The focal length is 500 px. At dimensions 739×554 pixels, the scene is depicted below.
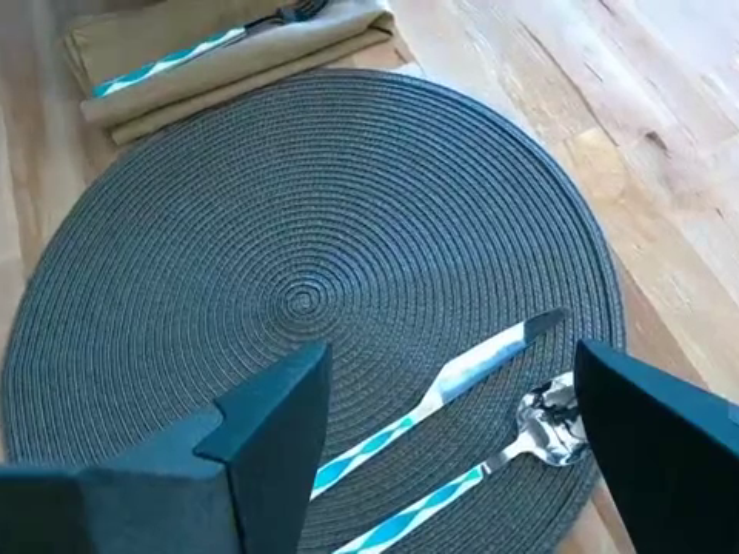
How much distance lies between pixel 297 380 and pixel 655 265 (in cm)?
27.8

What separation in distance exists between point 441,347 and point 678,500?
21.5 cm

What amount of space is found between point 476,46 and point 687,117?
16.0 cm

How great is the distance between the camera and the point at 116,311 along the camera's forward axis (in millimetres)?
321

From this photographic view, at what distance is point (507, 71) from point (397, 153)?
0.353ft

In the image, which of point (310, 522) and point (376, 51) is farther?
point (376, 51)

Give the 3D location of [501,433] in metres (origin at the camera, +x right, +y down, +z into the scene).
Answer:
(0.071, 0.083, 0.260)

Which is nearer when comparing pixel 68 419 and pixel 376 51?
pixel 68 419

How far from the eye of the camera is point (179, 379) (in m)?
0.297

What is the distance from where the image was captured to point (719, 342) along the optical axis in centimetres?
26.6

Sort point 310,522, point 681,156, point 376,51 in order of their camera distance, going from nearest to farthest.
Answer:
point 310,522 → point 681,156 → point 376,51

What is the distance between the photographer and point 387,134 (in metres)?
0.348

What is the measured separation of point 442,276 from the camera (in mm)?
300

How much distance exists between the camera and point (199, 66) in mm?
379

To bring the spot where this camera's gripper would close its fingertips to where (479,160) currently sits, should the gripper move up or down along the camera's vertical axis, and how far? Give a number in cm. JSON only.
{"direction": "up", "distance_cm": 9.7}

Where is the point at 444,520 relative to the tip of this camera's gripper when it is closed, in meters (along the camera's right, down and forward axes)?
(0.018, 0.105, 0.140)

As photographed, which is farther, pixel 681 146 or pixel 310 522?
pixel 681 146

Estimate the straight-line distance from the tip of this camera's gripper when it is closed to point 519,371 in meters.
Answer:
0.179

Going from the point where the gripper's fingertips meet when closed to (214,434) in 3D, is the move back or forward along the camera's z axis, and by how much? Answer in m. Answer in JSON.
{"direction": "back", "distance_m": 0.042}

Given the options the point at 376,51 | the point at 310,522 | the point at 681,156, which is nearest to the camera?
the point at 310,522

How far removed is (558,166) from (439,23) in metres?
0.158

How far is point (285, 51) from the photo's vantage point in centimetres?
37.8

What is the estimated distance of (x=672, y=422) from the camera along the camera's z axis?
69 millimetres

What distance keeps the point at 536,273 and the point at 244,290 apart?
179 mm

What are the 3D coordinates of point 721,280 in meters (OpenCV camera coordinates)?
(0.211, 0.002, 0.279)

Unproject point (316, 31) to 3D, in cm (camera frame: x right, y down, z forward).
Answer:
(-3.9, -18.4, 37.6)

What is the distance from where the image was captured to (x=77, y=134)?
1.263 ft
